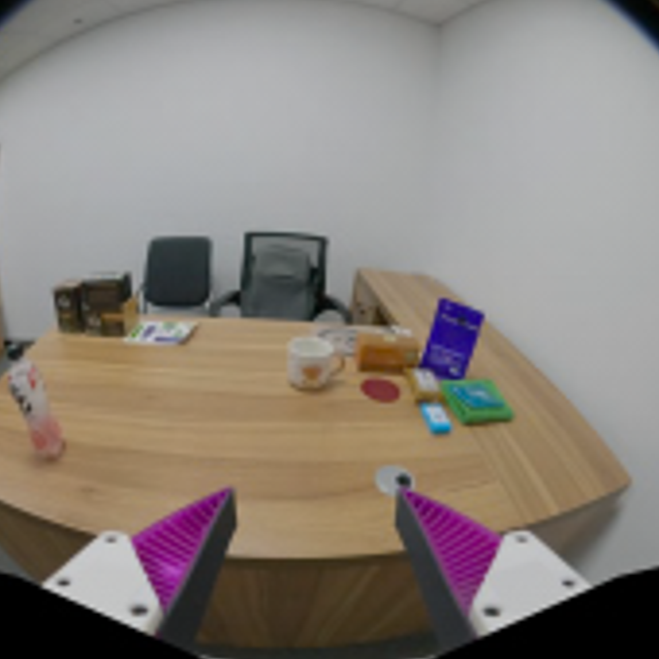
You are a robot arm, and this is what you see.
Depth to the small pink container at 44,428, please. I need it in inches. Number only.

15.1

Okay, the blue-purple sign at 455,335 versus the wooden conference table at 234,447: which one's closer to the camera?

wooden conference table

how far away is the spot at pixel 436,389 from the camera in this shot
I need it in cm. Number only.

72.1

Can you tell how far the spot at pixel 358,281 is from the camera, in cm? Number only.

169.5

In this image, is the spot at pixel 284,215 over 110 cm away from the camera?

yes

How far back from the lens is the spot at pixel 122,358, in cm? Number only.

71.9

